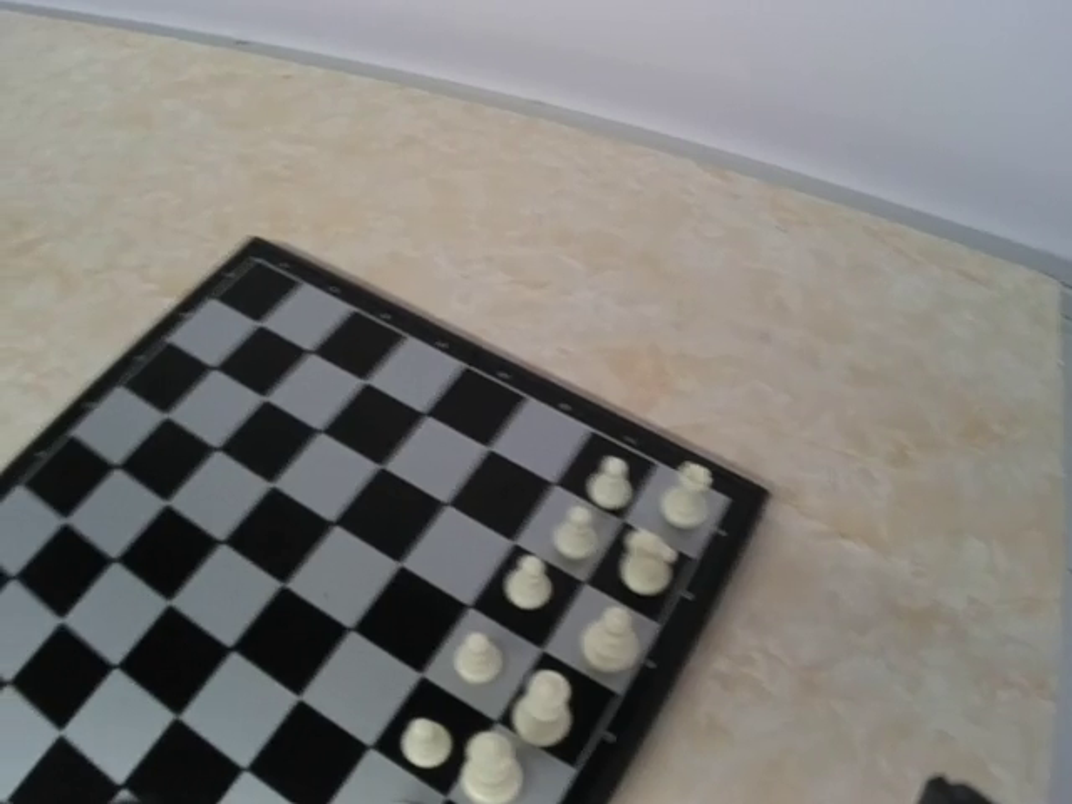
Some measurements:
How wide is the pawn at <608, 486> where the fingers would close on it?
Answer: 1.7 cm.
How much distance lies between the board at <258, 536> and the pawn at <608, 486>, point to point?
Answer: 14.0 cm.
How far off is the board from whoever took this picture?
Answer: 32.6 cm.
